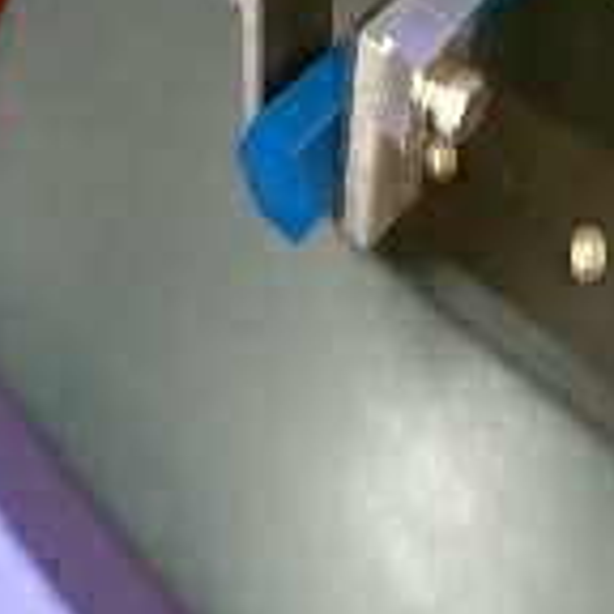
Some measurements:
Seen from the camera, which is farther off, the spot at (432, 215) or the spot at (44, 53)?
the spot at (44, 53)
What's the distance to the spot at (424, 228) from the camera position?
22.3 cm
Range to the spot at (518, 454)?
20.8 cm
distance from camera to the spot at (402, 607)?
21.4 cm
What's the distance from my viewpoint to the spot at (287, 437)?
23.7 cm
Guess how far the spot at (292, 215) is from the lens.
14.9 cm
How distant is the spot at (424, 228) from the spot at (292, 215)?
8.5 cm
